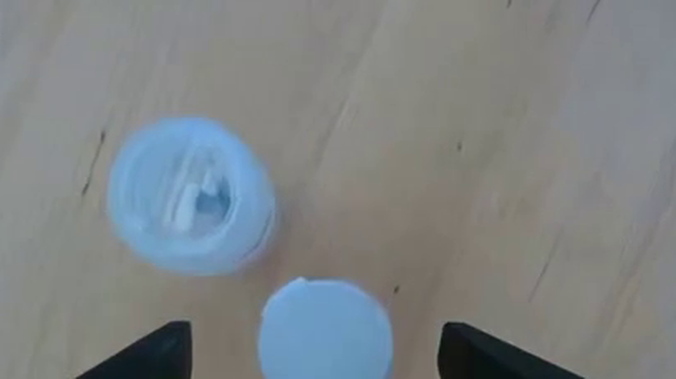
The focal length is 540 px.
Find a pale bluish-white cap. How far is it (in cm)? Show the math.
Pixel: (325, 340)
Edges: (257, 346), (391, 346)
Span in pixels = 391 − 257 = 134 px
Real span ≈ 2.6 cm
Distance from the camera = focal length × real span ÷ span in pixels = 540 × 2.6 ÷ 134 = 10.5 cm
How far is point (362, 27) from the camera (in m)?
0.163
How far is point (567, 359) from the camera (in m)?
0.159
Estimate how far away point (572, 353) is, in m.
0.158
